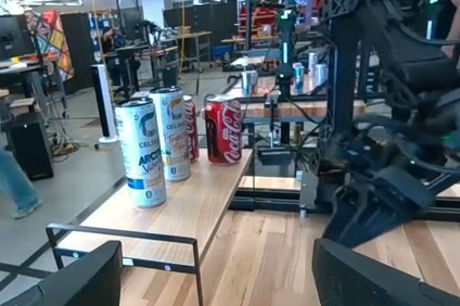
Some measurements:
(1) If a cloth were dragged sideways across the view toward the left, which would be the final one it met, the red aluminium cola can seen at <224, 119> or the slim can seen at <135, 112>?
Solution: the slim can
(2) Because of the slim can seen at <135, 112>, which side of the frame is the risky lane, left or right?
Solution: left
